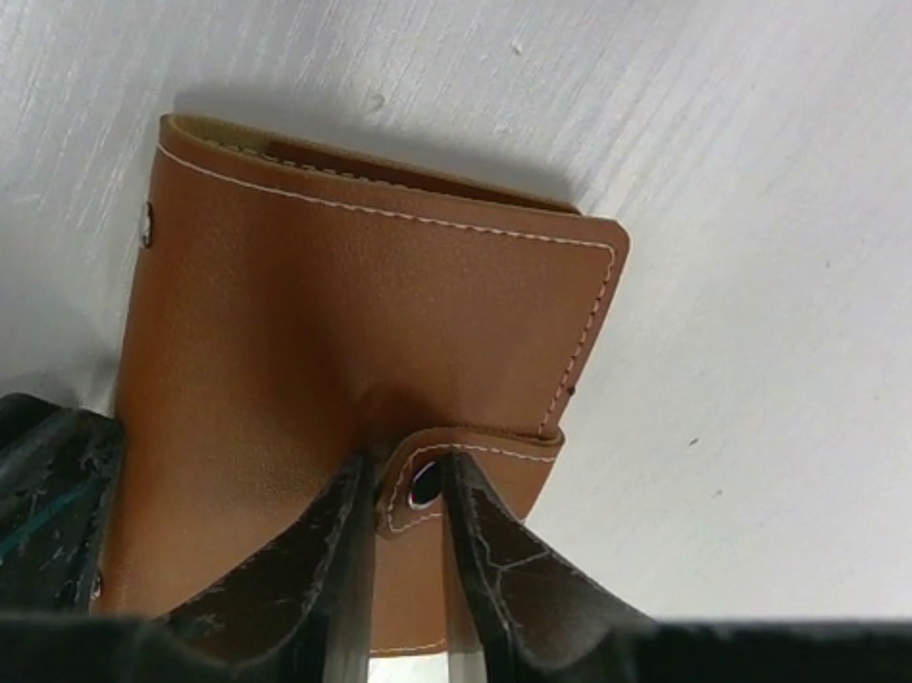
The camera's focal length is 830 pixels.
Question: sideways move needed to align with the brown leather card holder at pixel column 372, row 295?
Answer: Left: 0.5 cm.

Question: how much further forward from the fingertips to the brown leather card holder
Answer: 1.2 cm.

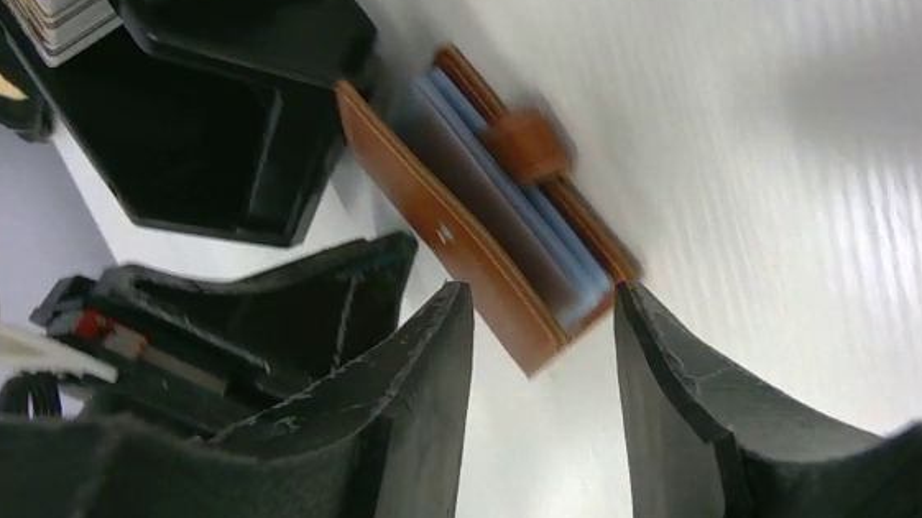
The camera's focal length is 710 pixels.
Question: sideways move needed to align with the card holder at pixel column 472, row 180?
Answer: Left: 2.2 cm.

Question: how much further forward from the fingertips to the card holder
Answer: 6.9 cm.

